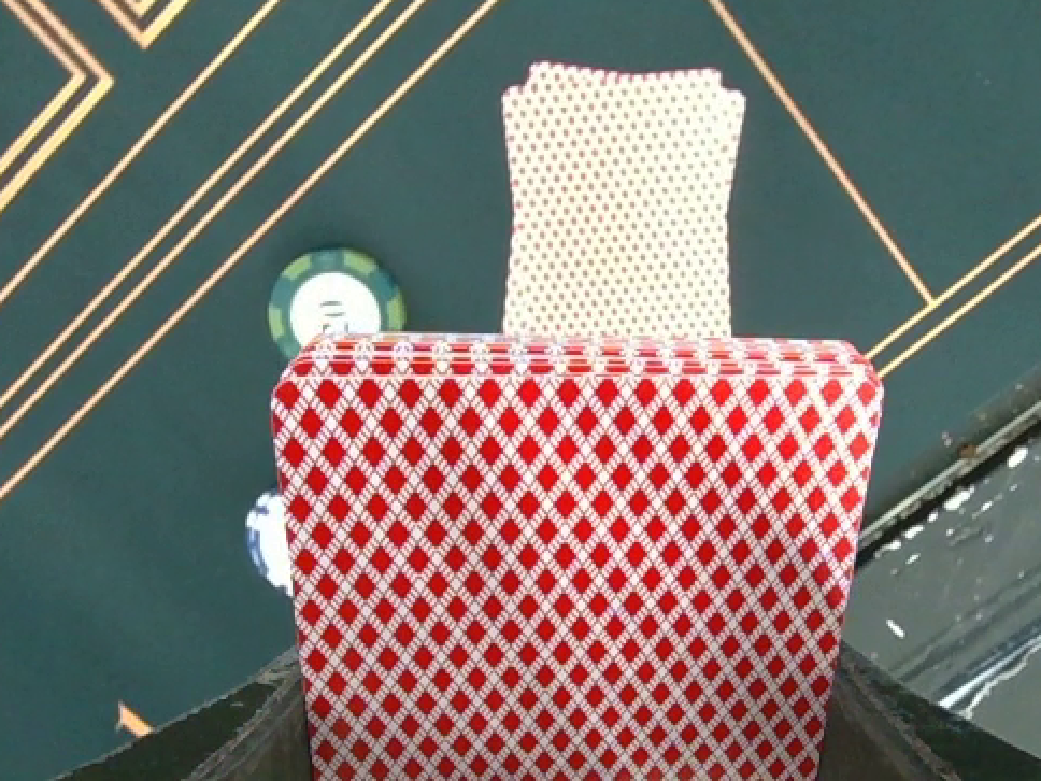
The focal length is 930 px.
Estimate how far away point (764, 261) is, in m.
0.283
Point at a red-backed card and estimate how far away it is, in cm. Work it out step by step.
Pixel: (573, 523)
Edges: (304, 666), (833, 666)
Apparent size = 833 − 304 = 529 px
Physical size ≈ 6.2 cm
Depth = focal length × physical size / apparent size = 930 × 6.2 / 529 = 10.9 cm
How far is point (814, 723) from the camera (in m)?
0.117
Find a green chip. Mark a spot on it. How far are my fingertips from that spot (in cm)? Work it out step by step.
Where the fingertips would meet: pixel (578, 632), depth ≈ 14.9 cm
Green chip: pixel (338, 297), depth ≈ 27.9 cm
Forward = object depth − fingertip depth = 27.9 − 14.9 = 13.0 cm
Right of the fingertips ≈ -7.3 cm
Down from the fingertips ≈ -8.5 cm
Distance = √(forward² + right² + down²) = √(13.0² + (-7.3)² + (-8.5)²) = 17.2 cm
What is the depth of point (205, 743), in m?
0.091
